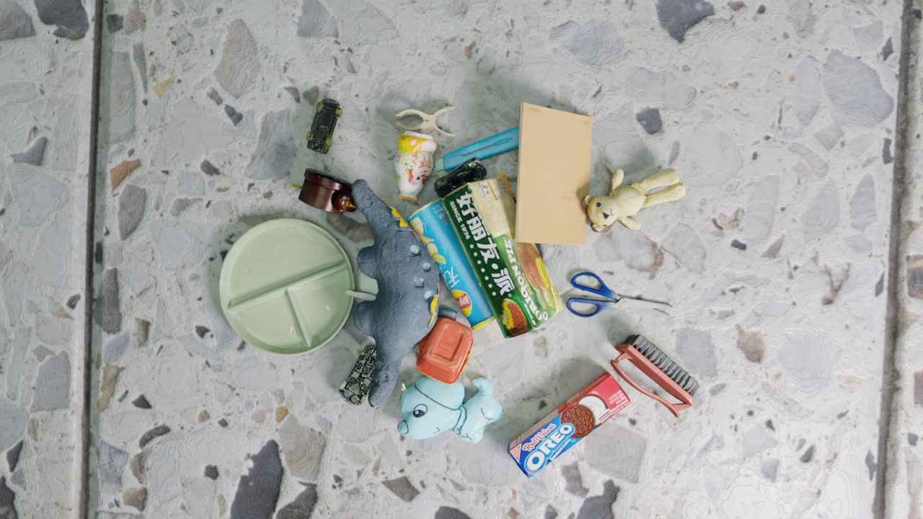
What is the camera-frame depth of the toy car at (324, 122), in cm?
109.1
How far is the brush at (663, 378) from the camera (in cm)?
104.8
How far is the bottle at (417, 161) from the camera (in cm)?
106.9
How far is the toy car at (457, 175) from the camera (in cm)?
107.5
